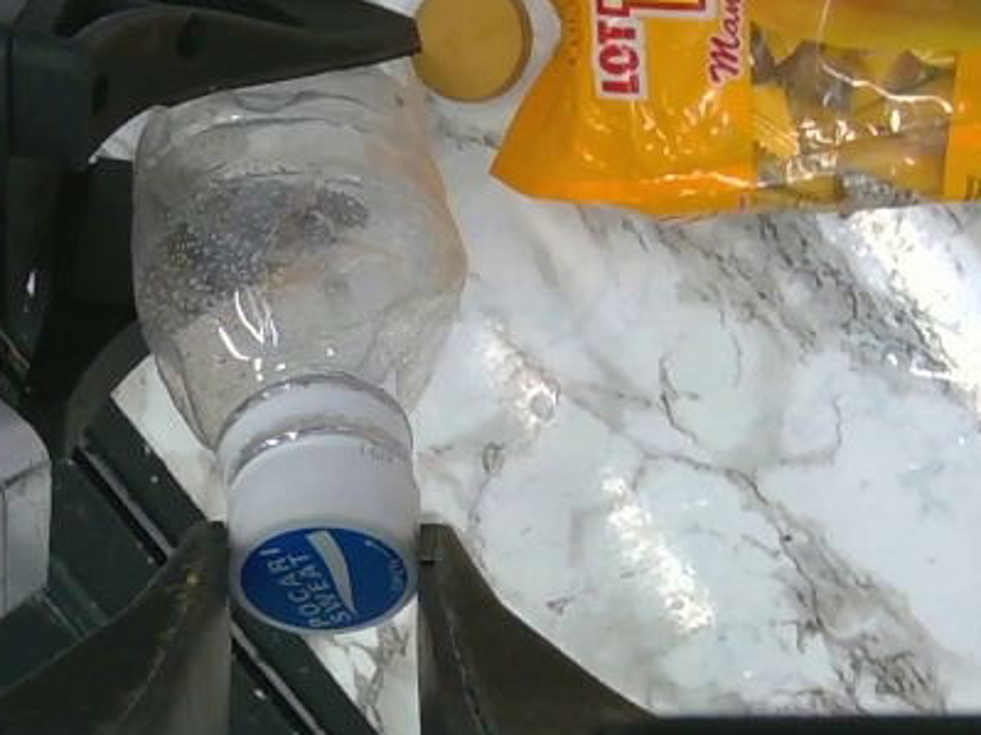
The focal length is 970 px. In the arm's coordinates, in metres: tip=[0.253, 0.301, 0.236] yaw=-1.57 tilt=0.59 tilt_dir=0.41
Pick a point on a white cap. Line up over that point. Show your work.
White cap: at (318, 448)
Going straight down, the gripper lands at: (331, 543)
Error right in the image ~ 0.000 m
Error up in the image ~ 0.017 m
Image right, in the arm's axes = (cos(yaw), sin(yaw)) = (cos(-1.57), sin(-1.57)) = (0.001, -1.000)
Image up, in the arm's axes = (-sin(yaw), cos(yaw)) = (1.000, 0.001)
Move = error right * image right + error up * image up = 0.000 * (0.001, -1.000) + 0.017 * (1.000, 0.001) = (0.017, 0.000) m
New position = tip + move = (0.253, 0.301) + (0.017, 0.000) = (0.270, 0.301) m
Length of the move = sqrt(0.017**2 + 0.000**2) = 0.017 m
Lined up already (within 0.02 m)? 0.017 < 0.02, so yes
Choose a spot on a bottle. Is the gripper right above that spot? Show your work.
Bottle: at (301, 264)
Going straight down, the gripper lands at: (331, 543)
Error right in the image ~ -0.019 m
Error up in the image ~ 0.034 m
Image right, in the arm's axes = (cos(yaw), sin(yaw)) = (cos(-1.57), sin(-1.57)) = (0.001, -1.000)
Image up, in the arm's axes = (-sin(yaw), cos(yaw)) = (1.000, 0.001)
Move = error right * image right + error up * image up = -0.019 * (0.001, -1.000) + 0.034 * (1.000, 0.001) = (0.034, 0.019) m
New position = tip + move = (0.253, 0.301) + (0.034, 0.019) = (0.287, 0.320) m
Length of the move = sqrt(0.034**2 + 0.019**2) = 0.039 m
Lined up (within 0.02 m)? 0.039 >= 0.02, so no
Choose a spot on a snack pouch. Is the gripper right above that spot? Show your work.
Snack pouch: at (851, 15)
Going straight down, the gripper lands at: (331, 543)
Error right in the image ~ 0.091 m
Error up in the image ~ 0.082 m
Image right, in the arm's axes = (cos(yaw), sin(yaw)) = (cos(-1.57), sin(-1.57)) = (0.001, -1.000)
Image up, in the arm's axes = (-sin(yaw), cos(yaw)) = (1.000, 0.001)
Move = error right * image right + error up * image up = 0.091 * (0.001, -1.000) + 0.082 * (1.000, 0.001) = (0.082, -0.091) m
New position = tip + move = (0.253, 0.301) + (0.082, -0.091) = (0.335, 0.210) m
Length of the move = sqrt(0.082**2 + (-0.091)**2) = 0.122 m
Lined up (within 0.02 m)? 0.122 >= 0.02, so no
